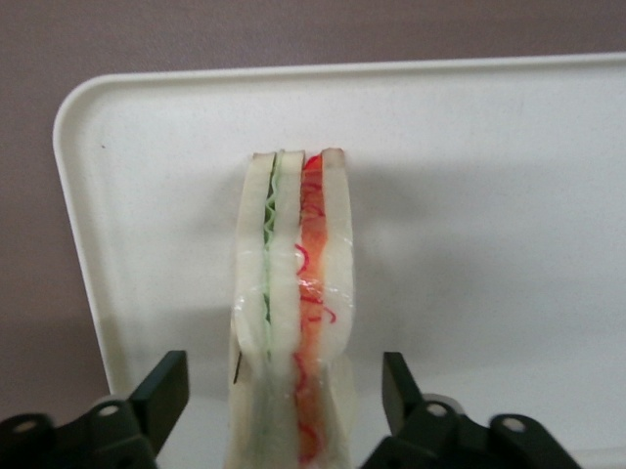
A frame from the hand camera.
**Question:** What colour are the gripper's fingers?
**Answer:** The gripper's fingers are black.

**Question:** The tray @ 469,176 — depth? A rough figure will do. Tell me briefly.
**Answer:** It's roughly 8in from the lens.

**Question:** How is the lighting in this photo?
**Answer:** The lighting is soft and somewhat dim, with faint shadows on the white surface.

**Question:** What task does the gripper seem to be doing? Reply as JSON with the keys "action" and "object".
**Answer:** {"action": "reaching to grasp or having just released", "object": "wrapped sandwich"}

